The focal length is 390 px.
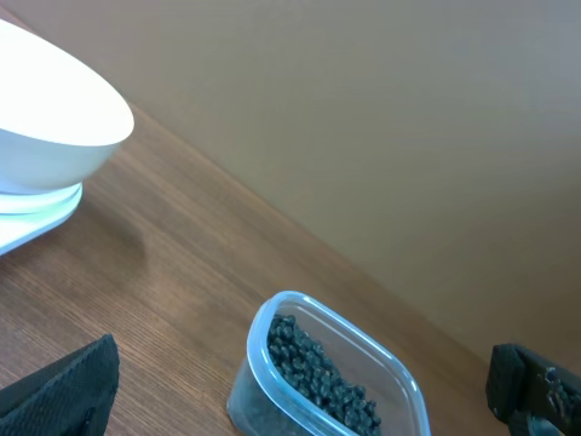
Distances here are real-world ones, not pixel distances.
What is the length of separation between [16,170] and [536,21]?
591 mm

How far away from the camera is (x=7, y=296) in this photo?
268 mm

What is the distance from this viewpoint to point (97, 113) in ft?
1.161

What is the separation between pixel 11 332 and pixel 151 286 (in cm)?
11.2

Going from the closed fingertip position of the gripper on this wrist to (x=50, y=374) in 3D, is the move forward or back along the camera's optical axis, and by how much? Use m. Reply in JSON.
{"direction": "back", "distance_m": 0.021}

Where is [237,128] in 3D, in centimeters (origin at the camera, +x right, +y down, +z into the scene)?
(-8.0, -13.7, 60.8)

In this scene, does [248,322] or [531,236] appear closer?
[248,322]

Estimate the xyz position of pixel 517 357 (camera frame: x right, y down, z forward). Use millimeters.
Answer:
(51, 31, 85)

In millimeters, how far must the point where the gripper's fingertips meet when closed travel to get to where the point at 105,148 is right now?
246

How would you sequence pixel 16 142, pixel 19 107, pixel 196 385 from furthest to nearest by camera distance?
1. pixel 19 107
2. pixel 196 385
3. pixel 16 142

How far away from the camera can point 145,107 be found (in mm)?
622

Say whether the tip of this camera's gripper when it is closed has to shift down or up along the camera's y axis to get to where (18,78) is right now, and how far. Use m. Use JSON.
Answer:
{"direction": "up", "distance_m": 0.155}

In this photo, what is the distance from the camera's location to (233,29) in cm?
55.8

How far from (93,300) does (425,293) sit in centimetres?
51.9

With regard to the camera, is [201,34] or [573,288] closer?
[201,34]

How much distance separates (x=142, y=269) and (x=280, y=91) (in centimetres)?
34.0

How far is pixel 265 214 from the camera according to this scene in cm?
59.2

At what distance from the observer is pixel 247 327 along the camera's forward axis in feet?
1.247

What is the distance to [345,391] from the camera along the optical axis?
305 mm

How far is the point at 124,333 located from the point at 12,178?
0.130 metres

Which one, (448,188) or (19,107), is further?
(448,188)

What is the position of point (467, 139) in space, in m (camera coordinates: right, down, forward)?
(0.257, -0.113, 0.555)

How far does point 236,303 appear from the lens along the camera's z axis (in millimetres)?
399

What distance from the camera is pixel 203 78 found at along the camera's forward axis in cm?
59.0

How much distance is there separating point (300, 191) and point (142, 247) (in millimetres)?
301

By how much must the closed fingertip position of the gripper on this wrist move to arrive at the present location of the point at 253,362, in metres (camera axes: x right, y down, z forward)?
(-0.028, 0.060, 0.164)

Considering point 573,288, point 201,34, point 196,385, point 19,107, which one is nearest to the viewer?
point 196,385
